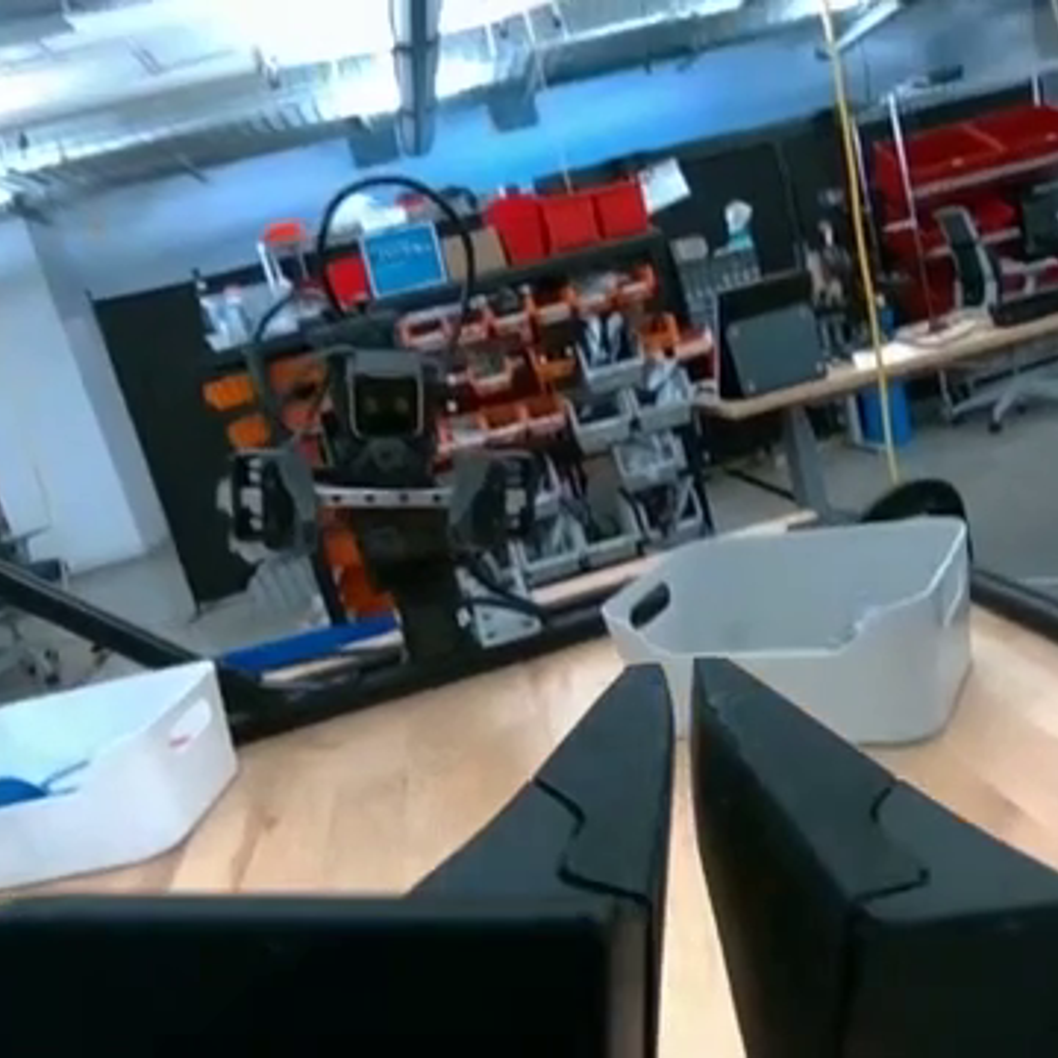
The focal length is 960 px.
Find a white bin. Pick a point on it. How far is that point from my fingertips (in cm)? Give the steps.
Where the fingertips would meet: pixel (673, 698), depth ≈ 10.9 cm
White bin: pixel (827, 606), depth ≈ 62.7 cm
Forward = object depth - fingertip depth = 62.7 - 10.9 = 51.8 cm
Right of the fingertips ≈ 15.2 cm
Down from the fingertips ≈ 2.8 cm
Total distance = sqrt(forward^2 + right^2 + down^2) = sqrt(51.8^2 + 15.2^2 + 2.8^2) = 54.1 cm
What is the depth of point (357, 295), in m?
2.294
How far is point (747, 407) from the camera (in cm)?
228.6
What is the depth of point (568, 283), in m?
2.350
